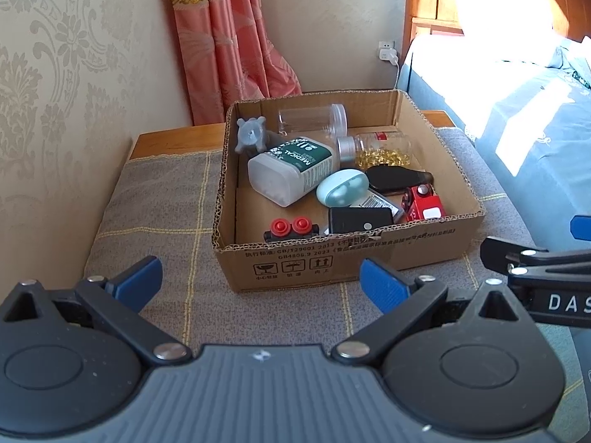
<question>need distance the cloth-covered table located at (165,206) to the flat black rectangular box located at (361,220)
Reply in plain English.</question>
<answer>The Euclidean distance from the cloth-covered table to the flat black rectangular box located at (361,220) measures 234 mm.</answer>
<question>need distance the black teardrop-shaped case located at (395,179) to the red toy car located at (424,204)
Reply in plain English.</question>
<answer>The Euclidean distance from the black teardrop-shaped case located at (395,179) to the red toy car measures 74 mm.</answer>
<question>need distance the open brown cardboard box located at (349,252) to the grey star-shaped knob located at (251,133)
Reply in plain English.</question>
<answer>The Euclidean distance from the open brown cardboard box located at (349,252) to the grey star-shaped knob measures 176 mm.</answer>
<question>need distance the silver cap located at (346,149) to the mint-green oval case located at (342,187)
Reply in plain English.</question>
<answer>The Euclidean distance from the silver cap to the mint-green oval case located at (342,187) measures 61 mm.</answer>
<question>What is the distance between the camera and the cloth-covered table? Reply in plain English.</question>
<answer>The range from the camera to the cloth-covered table is 378 mm.</answer>
